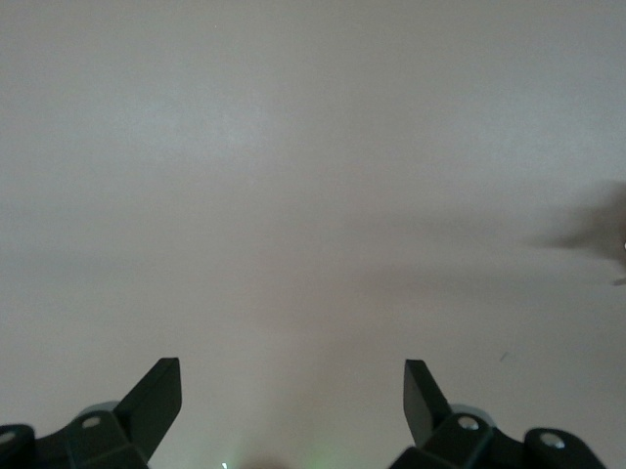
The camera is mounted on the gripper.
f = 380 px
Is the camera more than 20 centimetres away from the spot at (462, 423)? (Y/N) N
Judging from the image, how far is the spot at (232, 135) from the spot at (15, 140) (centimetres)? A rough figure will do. Approximately 34 centimetres
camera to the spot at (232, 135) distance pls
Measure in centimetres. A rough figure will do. Approximately 57 centimetres
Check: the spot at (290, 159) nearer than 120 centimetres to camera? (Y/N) Y
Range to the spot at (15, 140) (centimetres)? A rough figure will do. Approximately 58 centimetres
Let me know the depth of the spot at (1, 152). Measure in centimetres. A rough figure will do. Approximately 58 centimetres
